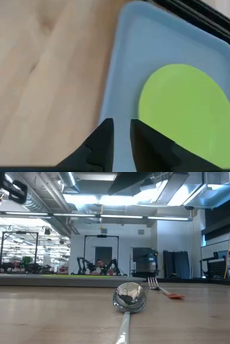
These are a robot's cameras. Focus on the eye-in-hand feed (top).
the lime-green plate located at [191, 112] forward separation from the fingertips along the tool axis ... 272 mm.
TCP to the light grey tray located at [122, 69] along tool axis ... 277 mm.
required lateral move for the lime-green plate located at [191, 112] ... Right.
